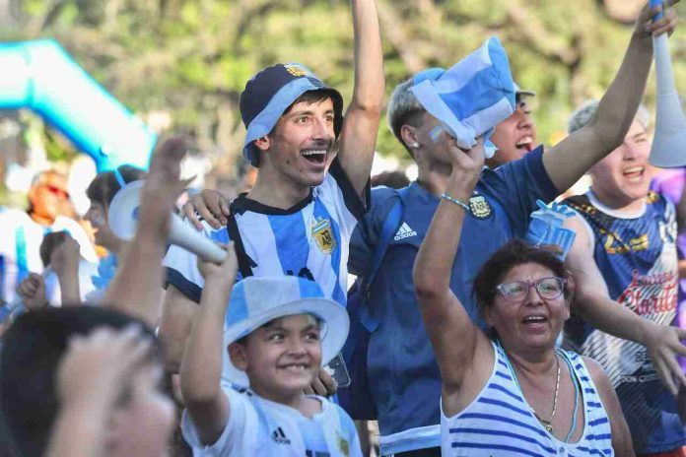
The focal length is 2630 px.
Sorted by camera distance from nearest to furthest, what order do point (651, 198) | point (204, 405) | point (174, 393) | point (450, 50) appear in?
point (204, 405) → point (174, 393) → point (651, 198) → point (450, 50)

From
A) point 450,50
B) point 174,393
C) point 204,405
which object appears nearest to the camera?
point 204,405

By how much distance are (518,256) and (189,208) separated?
108cm

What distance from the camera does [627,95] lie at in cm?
865

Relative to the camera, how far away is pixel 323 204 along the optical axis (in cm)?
891

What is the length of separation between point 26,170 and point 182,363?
21530mm

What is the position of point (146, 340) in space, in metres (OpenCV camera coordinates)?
(-0.30, 0.17, 4.02)

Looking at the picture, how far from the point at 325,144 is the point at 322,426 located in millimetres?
1526

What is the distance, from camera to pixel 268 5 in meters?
53.5

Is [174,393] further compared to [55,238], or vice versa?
[55,238]

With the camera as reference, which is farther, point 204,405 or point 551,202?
point 551,202

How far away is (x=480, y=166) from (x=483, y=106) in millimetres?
344

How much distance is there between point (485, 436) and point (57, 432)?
14.5 ft

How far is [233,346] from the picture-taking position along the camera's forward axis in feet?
25.3

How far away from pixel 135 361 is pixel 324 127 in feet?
17.1

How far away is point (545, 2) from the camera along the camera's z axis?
1898 inches

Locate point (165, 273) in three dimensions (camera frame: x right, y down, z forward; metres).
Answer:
(-0.58, 0.15, 8.50)

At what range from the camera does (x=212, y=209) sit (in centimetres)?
836

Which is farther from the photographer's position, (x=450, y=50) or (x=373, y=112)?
(x=450, y=50)

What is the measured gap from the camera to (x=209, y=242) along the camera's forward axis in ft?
19.1

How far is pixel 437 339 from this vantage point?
7.99m

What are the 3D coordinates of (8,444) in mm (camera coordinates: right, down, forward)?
(-698, 451, 5473)

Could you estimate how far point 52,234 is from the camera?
1261cm
